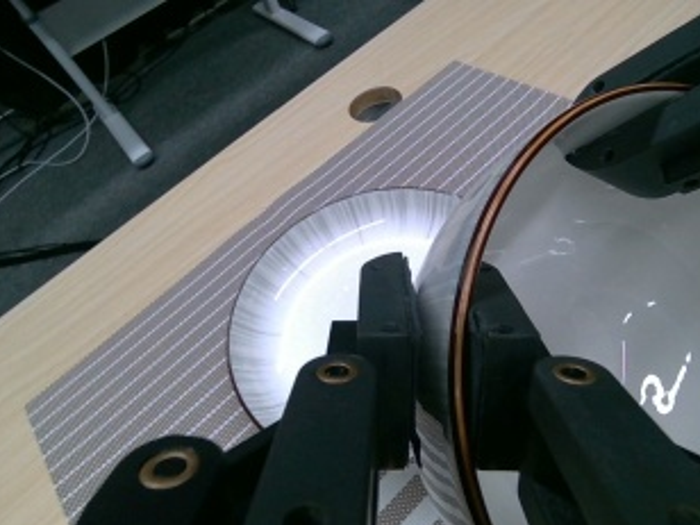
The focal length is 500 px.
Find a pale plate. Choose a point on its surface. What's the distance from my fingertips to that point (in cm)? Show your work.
Where the fingertips would meet: pixel (426, 305), depth ≈ 11.4 cm
Pale plate: pixel (301, 298), depth ≈ 32.7 cm
Forward = object depth - fingertip depth = 32.7 - 11.4 = 21.3 cm
Right of the fingertips ≈ -6.4 cm
Down from the fingertips ≈ 1.0 cm
Straight-line distance = √(forward² + right² + down²) = √(21.3² + (-6.4)² + 1.0²) = 22.3 cm
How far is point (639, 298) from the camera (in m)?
0.154
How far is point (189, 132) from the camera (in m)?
1.691
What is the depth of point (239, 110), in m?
1.702
